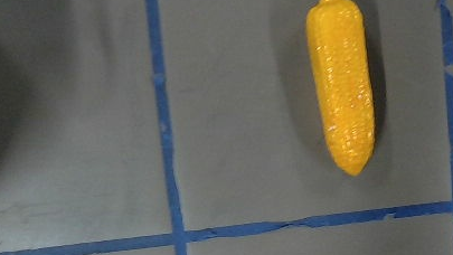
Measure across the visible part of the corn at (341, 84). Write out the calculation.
Physical span ≈ 3.9 cm
Endpoints: (317, 88), (369, 81)
Span in pixels = √((369 - 317)² + (88 - 81)²) = 52 px
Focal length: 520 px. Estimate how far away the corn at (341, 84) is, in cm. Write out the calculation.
Depth = focal length · physical span / span in pixels = 520 · 3.9 / 52 = 39.0 cm
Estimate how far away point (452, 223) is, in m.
0.442
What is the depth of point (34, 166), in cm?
41.9
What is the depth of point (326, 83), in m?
0.387
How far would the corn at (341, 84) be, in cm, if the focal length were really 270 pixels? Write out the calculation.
Depth = focal length · physical span / span in pixels = 270 · 3.9 / 52 = 20.2 cm
